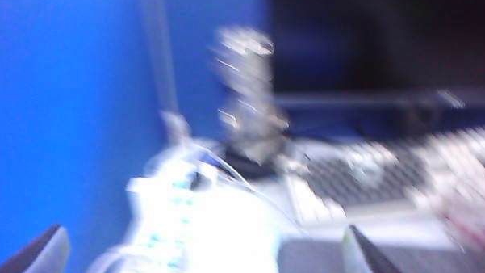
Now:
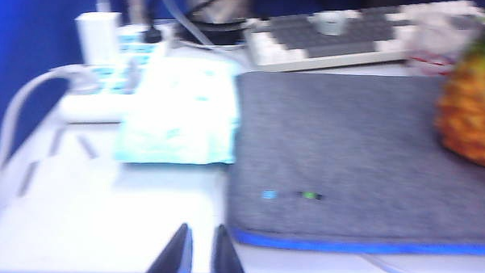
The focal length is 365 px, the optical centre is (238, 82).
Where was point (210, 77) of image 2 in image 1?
[254, 260]
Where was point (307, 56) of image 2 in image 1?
[348, 215]
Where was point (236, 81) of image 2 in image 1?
[278, 256]
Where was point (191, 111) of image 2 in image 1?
out of view
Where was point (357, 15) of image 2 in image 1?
[394, 161]
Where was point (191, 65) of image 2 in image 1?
[236, 238]
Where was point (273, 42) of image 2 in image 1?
[313, 194]
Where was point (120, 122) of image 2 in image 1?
out of view
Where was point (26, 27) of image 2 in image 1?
[95, 218]
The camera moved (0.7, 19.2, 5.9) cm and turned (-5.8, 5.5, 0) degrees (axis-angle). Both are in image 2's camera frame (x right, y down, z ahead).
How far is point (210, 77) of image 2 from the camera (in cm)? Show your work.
In image 1: (254, 260)
Lens distortion: small
Without the rotation = (254, 260) rotated by (5.8, -5.5, 0) degrees = (219, 216)
Shift in y = 216 − 77 = 139 px
Pixels from centre = 216 − 82 = 134 px
Depth = (focal length × move down − pixels from centre × move ahead) / shift = (365 × 19.2 − 134 × 5.9) / 139 = (7008 − 790.6) / 139 = 6217.4 / 139 = 44.7 cm
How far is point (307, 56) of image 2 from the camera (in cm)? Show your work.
In image 1: (348, 215)
Lens distortion: small
Without the rotation = (348, 215) rotated by (5.8, -5.5, 0) degrees = (308, 172)
Shift in y = 172 − 56 = 116 px
Pixels from centre = 172 − 82 = 90 px
Depth = (focal length × move down − pixels from centre × move ahead) / shift = (365 × 19.2 − 90 × 5.9) / 116 = (7008 − 531) / 116 = 6477 / 116 = 55.8 cm
